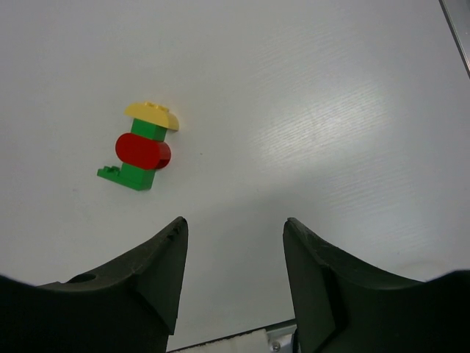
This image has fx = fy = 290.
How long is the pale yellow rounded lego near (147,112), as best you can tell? The longest visible dimension of the pale yellow rounded lego near (147,112) is 2.3 inches.
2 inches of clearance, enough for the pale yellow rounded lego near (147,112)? Yes
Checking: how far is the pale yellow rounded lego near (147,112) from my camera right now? The depth of the pale yellow rounded lego near (147,112) is 13.4 inches.
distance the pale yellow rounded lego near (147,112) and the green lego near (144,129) A string stretched from the pale yellow rounded lego near (147,112) to the green lego near (144,129) would measure 0.8 inches.
